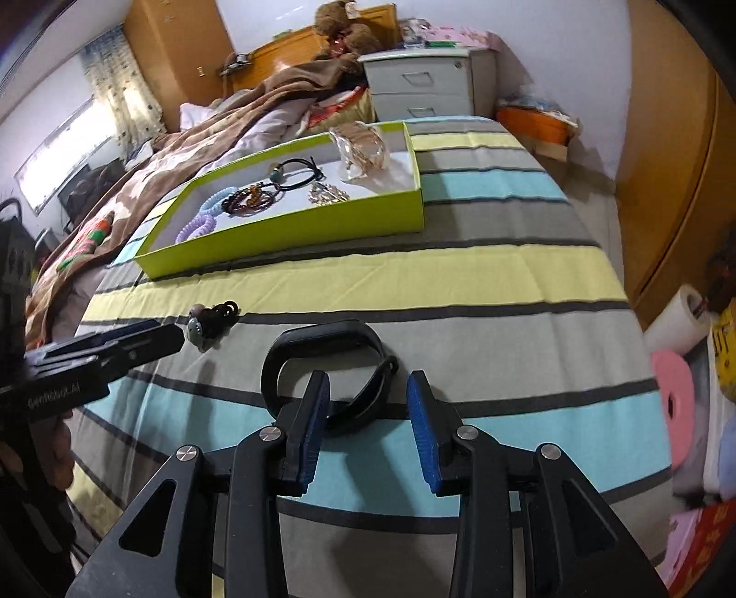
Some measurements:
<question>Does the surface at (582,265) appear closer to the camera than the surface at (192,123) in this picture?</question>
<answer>Yes</answer>
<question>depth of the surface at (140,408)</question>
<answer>14.7 centimeters</answer>
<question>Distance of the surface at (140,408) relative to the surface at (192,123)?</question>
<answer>209.8 centimeters</answer>
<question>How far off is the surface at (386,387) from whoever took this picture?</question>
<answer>12.4 centimeters</answer>
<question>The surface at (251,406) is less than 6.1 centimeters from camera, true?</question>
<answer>No</answer>
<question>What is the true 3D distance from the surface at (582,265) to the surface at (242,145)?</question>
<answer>77.2 centimeters</answer>
